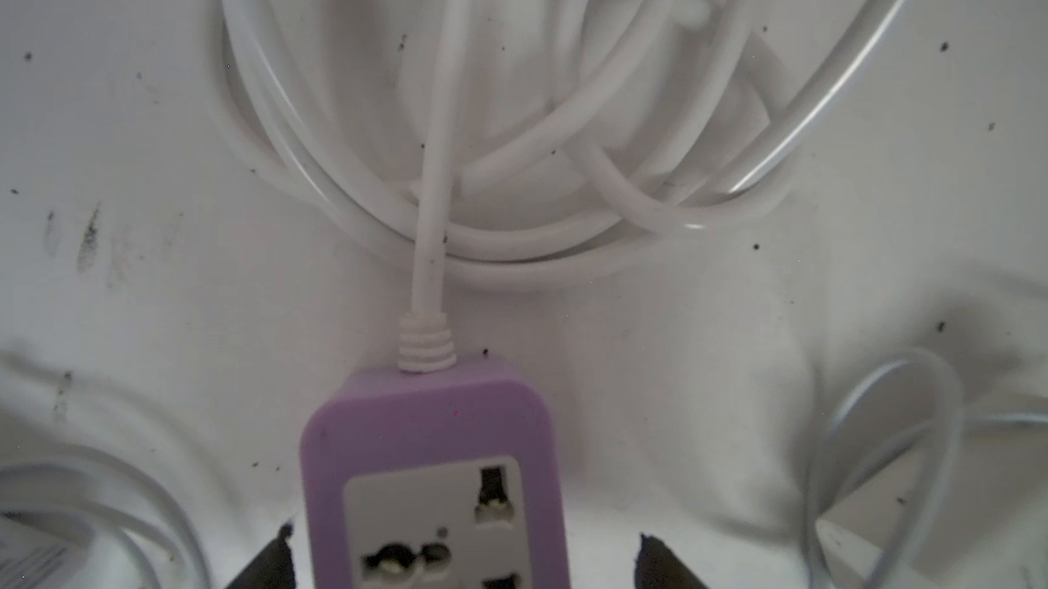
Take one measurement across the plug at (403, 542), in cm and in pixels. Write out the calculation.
Physical size ≈ 4.9 cm
Edges: (312, 552), (564, 527)
Size in pixels = √((564 - 312)² + (552 - 527)²) = 253 px
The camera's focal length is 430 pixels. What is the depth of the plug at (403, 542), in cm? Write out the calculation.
Depth = focal length · physical size / size in pixels = 430 · 4.9 / 253 = 8.3 cm
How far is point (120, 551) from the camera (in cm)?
10.9
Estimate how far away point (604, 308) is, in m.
0.115
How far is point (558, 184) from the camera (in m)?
0.115
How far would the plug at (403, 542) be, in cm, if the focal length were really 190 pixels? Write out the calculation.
Depth = focal length · physical size / size in pixels = 190 · 4.9 / 253 = 3.7 cm
